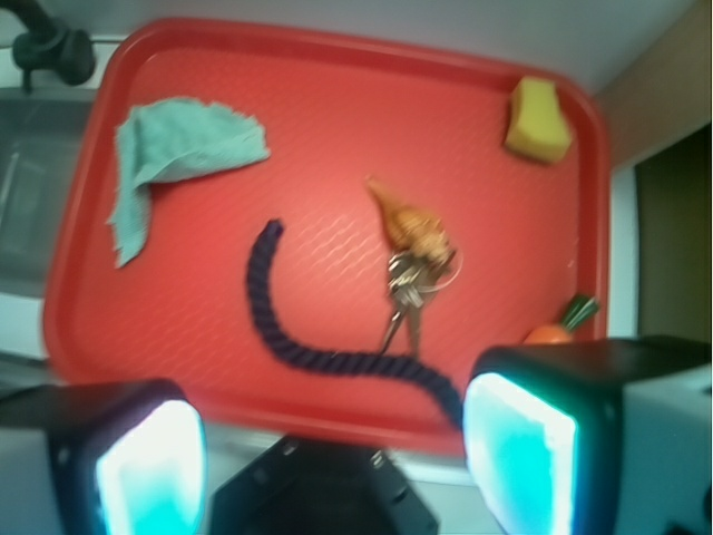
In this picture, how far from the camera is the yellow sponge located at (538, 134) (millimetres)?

269 mm

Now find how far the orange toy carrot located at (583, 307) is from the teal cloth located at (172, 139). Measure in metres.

0.325 m

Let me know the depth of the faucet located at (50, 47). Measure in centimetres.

24.8 cm

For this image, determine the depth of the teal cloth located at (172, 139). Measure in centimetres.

27.0 cm

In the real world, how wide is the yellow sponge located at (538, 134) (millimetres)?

42 mm

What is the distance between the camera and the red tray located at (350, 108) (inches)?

11.4 in

